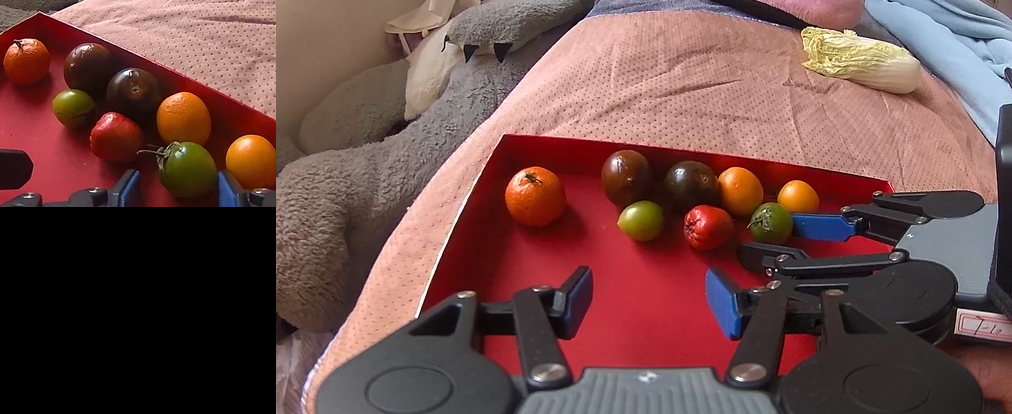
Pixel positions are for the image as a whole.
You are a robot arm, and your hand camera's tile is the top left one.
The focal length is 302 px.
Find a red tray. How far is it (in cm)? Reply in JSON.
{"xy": [50, 168], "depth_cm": 17.8}
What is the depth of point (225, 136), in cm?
19.3
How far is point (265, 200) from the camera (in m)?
0.091
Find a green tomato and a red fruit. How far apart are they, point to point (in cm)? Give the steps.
Green tomato: pixel (188, 169), depth: about 14.7 cm
Red fruit: pixel (115, 136), depth: about 16.5 cm
Offset across the image: about 4.2 cm
Depth offset = 16.5 - 14.7 = 1.8 cm
Straight-line distance = sqrt(offset across the image^2 + depth offset^2) = sqrt(4.2^2 + 1.8^2) = 4.6 cm
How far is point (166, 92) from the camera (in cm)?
19.8
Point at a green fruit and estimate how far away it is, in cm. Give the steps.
Position in the image: (73, 107)
Opposite edges: (72, 89), (75, 129)
Size in the image = sqrt((75 - 72)^2 + (129 - 89)^2) = 40 px
True size: about 2.6 cm
Distance = focal length * true size / size in the image = 302 * 2.6 / 40 = 19.6 cm
